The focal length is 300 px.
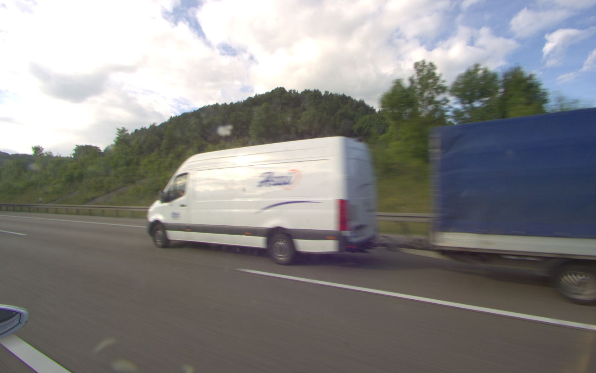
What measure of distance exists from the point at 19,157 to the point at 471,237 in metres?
91.8

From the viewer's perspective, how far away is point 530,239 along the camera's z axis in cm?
429

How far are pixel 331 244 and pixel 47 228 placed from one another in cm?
1405

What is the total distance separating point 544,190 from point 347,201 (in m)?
2.91

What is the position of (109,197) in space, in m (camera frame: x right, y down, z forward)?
(-19.56, 0.54, 31.46)

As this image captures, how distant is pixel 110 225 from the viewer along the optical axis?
14897mm

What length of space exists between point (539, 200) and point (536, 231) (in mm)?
404

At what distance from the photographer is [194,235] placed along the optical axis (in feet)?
26.2

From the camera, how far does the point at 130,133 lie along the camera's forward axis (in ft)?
172

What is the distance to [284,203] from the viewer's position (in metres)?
6.44

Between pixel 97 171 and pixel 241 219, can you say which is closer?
pixel 241 219

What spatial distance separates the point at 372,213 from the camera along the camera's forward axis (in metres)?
5.45

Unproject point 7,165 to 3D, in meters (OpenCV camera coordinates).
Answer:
(-66.68, -5.96, 69.90)

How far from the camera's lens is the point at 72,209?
29.2 m

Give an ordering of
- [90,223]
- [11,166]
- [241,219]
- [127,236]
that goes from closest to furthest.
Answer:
[241,219] → [127,236] → [90,223] → [11,166]

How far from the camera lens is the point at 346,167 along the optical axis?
19.0 feet

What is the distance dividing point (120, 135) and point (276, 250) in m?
55.1

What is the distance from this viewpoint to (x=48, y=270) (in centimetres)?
610

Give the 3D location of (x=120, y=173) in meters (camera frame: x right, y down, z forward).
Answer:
(-23.00, -2.30, 39.51)

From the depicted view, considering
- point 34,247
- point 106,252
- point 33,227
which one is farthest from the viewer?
point 33,227

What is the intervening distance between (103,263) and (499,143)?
26.0ft

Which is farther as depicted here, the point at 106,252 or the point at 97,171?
the point at 97,171

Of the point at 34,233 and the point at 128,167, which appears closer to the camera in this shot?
the point at 34,233
